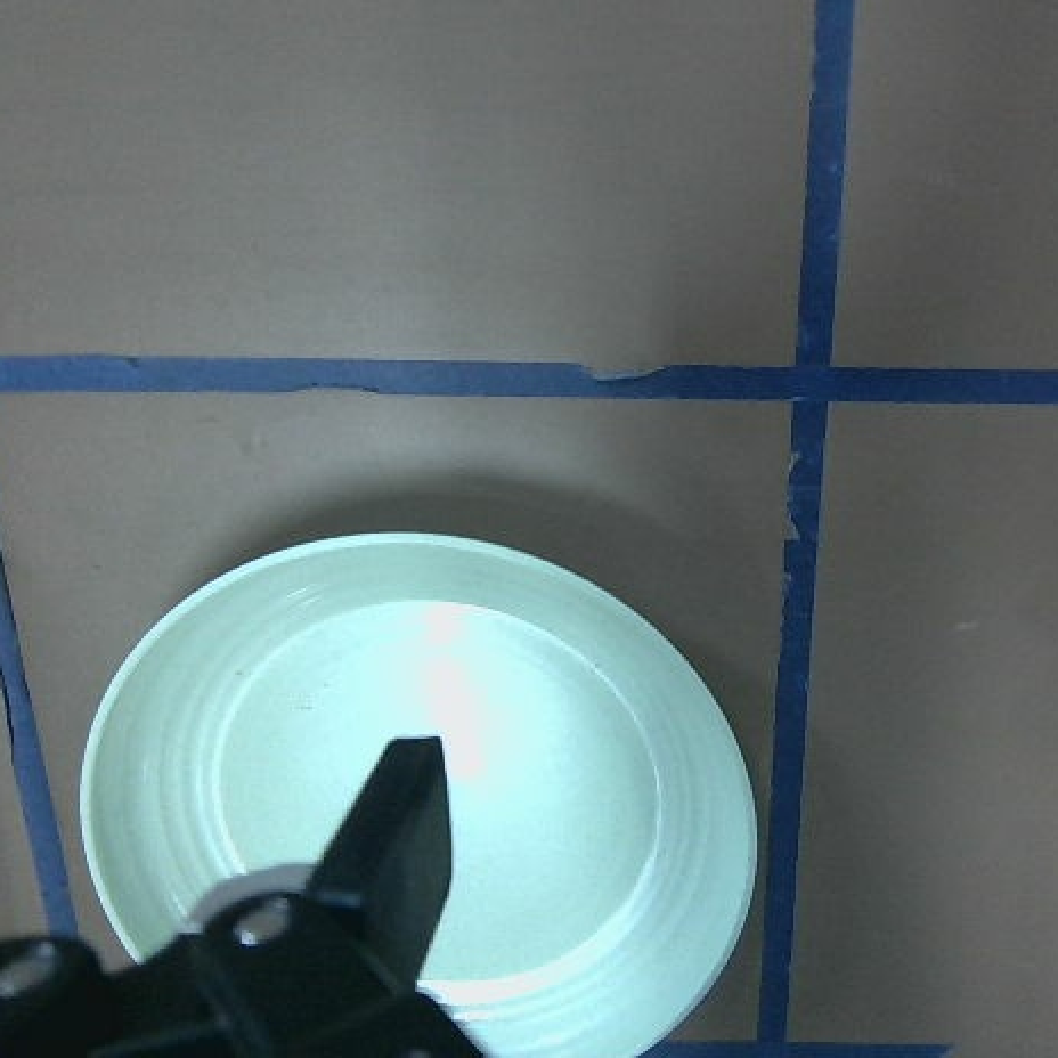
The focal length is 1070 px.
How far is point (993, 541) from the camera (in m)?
0.309
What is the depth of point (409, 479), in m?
0.302
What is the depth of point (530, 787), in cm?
32.6
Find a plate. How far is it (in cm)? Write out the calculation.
Position in the image: (247, 717)
Endpoints: (106, 693), (754, 872)
Size in pixels = √((754 - 106)² + (872 - 693)²) = 672 px
Physical size ≈ 19.0 cm
Distance = focal length · physical size / size in pixels = 1070 · 19.0 / 672 = 30.3 cm
